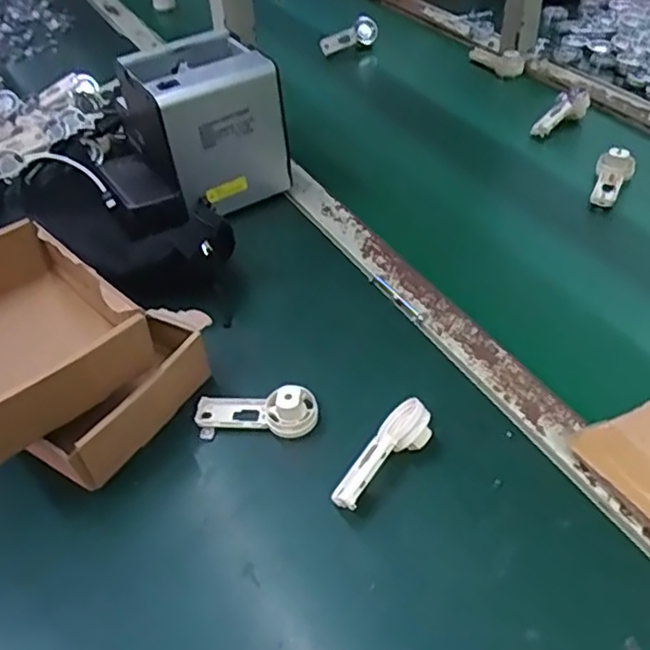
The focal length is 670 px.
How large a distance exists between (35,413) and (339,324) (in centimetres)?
25.9

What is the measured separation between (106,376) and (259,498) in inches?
5.43

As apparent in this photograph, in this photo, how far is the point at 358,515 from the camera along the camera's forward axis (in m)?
0.46

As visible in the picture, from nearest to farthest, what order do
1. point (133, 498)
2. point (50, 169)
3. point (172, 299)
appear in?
point (133, 498) → point (172, 299) → point (50, 169)

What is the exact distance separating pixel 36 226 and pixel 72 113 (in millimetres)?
391

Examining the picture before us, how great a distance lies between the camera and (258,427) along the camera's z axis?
0.52 m

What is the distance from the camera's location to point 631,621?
15.52 inches

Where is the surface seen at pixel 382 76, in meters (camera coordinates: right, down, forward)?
(0.093, -0.401, 1.075)

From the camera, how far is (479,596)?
0.41 m

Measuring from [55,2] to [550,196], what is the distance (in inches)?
49.50

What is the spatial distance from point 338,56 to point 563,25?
1.203 feet

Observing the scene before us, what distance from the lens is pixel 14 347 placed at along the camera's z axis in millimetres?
563

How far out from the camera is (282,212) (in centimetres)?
73.9

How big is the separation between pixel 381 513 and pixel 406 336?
16.9 centimetres

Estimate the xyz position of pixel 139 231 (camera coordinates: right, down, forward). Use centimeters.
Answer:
(-18.7, -9.4, 67.2)

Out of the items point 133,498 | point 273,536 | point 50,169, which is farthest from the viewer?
point 50,169

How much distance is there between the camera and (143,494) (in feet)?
1.62

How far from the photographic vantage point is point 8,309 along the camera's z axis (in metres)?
0.55

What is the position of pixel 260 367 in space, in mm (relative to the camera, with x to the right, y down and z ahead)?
(-53, 35, 548)

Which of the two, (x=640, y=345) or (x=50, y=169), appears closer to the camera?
(x=640, y=345)

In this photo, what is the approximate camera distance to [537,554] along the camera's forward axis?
0.43m

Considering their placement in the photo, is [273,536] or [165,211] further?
[165,211]
